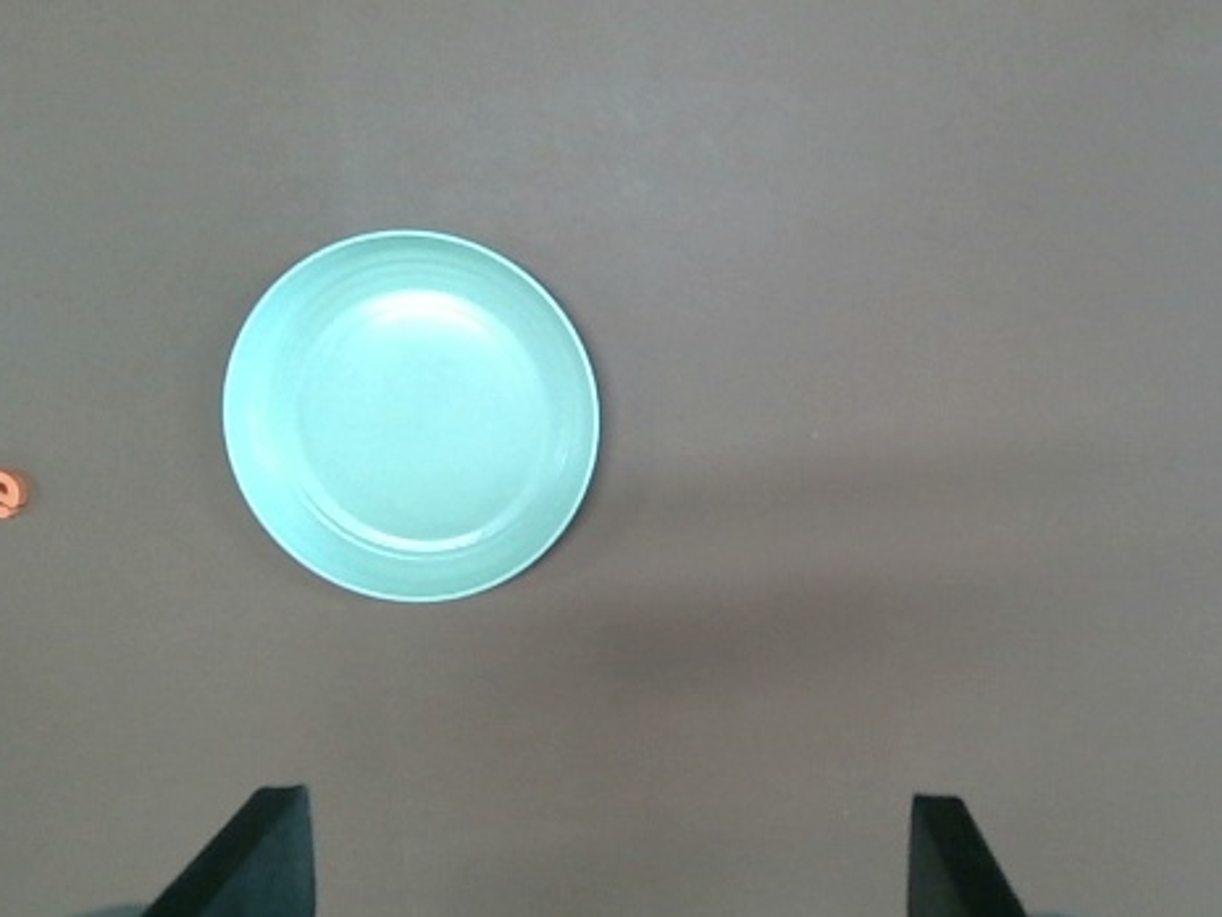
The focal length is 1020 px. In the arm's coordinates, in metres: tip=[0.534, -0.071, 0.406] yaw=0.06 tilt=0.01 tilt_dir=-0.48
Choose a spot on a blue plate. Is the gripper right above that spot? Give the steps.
Blue plate: at (408, 382)
Spot straight below the gripper: (654, 464)
Offset right in the image ≈ -0.134 m
Offset up in the image ≈ 0.048 m
Image right, in the arm's axes = (cos(yaw), sin(yaw)) = (cos(0.06), sin(0.06)) = (0.998, 0.060)
Image up, in the arm's axes = (-sin(yaw), cos(yaw)) = (-0.060, 0.998)
Move = offset right × image right + offset up × image up = -0.134 × (0.998, 0.060) + 0.048 × (-0.060, 0.998) = (-0.137, 0.040) m
Goal = tip + move = (0.534, -0.071) + (-0.137, 0.040) = (0.397, -0.031) m
Distance to move = √((-0.137)² + 0.040²) = 0.143 m
Lined up (within 0.02 m)? 0.143 ≥ 0.02, so no
